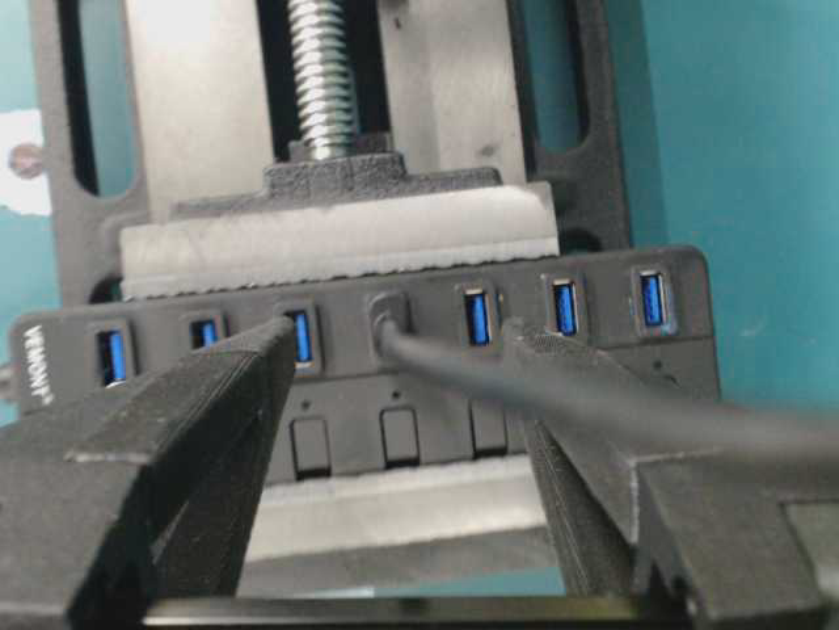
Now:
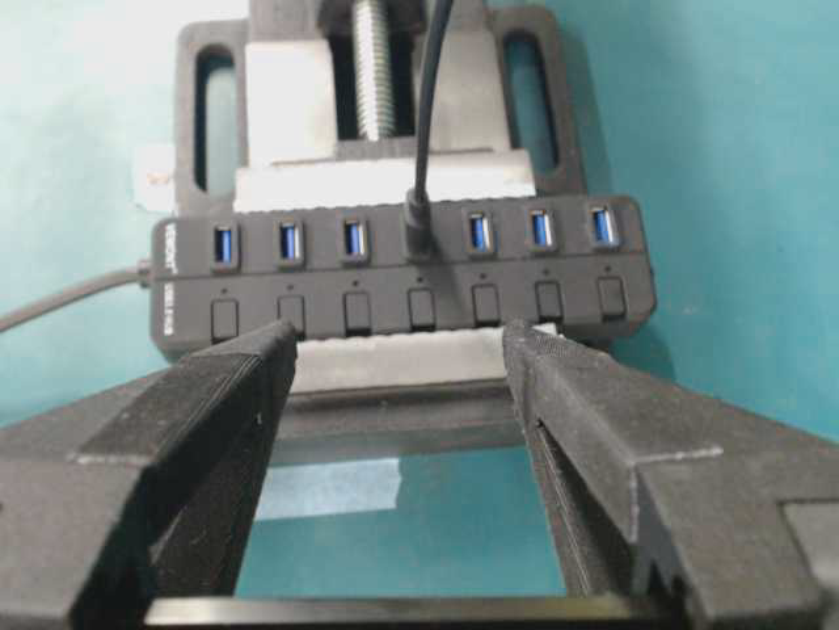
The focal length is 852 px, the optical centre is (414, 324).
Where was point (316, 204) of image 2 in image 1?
[243, 279]
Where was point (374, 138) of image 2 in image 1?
[324, 153]
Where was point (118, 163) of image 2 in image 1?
out of view
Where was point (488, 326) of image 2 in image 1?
[492, 455]
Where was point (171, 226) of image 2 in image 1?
[34, 330]
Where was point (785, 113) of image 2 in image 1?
out of view
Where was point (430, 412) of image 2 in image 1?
[414, 564]
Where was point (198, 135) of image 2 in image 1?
[75, 100]
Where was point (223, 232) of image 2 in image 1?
[110, 337]
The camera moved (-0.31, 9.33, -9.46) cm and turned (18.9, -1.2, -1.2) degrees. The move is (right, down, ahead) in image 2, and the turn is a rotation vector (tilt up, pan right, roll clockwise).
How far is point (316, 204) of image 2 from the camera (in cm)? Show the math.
Match in image 1: (243, 279)
Lens distortion: small
Corrected for the turn = (243, 279) rotated by (-18.9, 1.2, 1.2) degrees = (254, 562)
Disparity in y = 562 - 204 = 358 px
Pixels from centre = 562 - 324 = 238 px
Depth = (focal length × move down - pixels from centre × move ahead) / disparity = (852 × 9.33 - 238 × (-9.46)) / 358 = (7949.16 - (-2251.48)) / 358 = 10200.64 / 358 = 28.5 cm
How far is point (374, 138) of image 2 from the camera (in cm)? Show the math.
Match in image 1: (324, 153)
Lens distortion: small
Corrected for the turn = (324, 153) rotated by (-18.9, 1.2, 1.2) degrees = (344, 435)
Disparity in y = 435 - 138 = 297 px
Pixels from centre = 435 - 324 = 111 px
Depth = (focal length × move down - pixels from centre × move ahead) / disparity = (852 × 9.33 - 111 × (-9.46)) / 297 = (7949.16 - (-1050.06)) / 297 = 8999.22 / 297 = 30.3 cm
